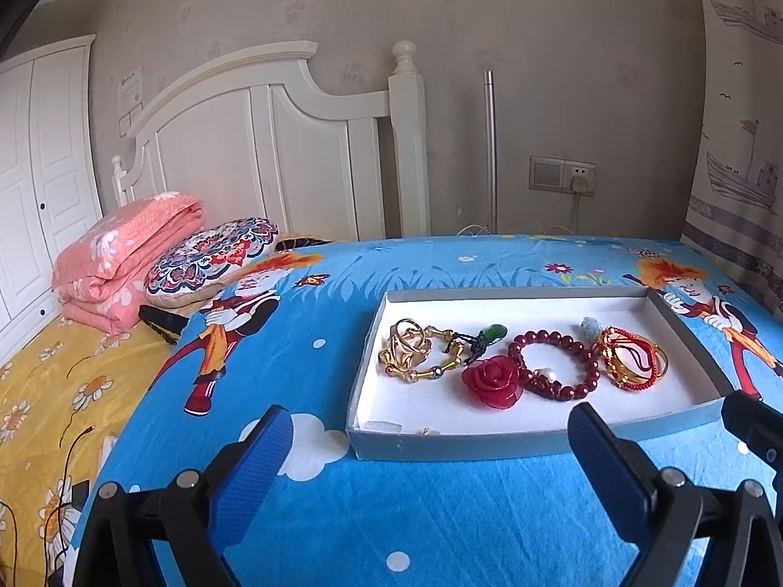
Which of these is closer to the viewer: the red rose ornament or the green pendant?
red rose ornament
Which is at a greater distance from the camera, the white headboard or the patterned cushion?
white headboard
If you stretched a string from the red rose ornament at (492, 382) straight to the shallow grey tray at (459, 449), how long would it be? (in mm) Number only.
58
Can you tell whether the red rose ornament is broader than 20 millimeters?
yep
How far are the green pendant at (494, 333) and the white headboard at (258, 153) from each other? (in mm) Number only.
947
